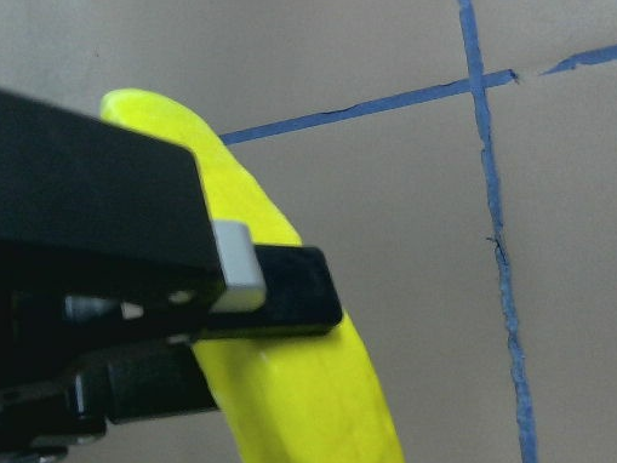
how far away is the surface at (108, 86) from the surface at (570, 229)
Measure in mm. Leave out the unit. 396
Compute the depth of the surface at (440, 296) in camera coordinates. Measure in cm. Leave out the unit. 37.5
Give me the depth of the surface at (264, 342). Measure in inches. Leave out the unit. 5.0
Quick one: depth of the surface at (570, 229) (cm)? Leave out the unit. 35.6
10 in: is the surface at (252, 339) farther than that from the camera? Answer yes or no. No.
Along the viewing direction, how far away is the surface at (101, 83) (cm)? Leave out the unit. 50.7
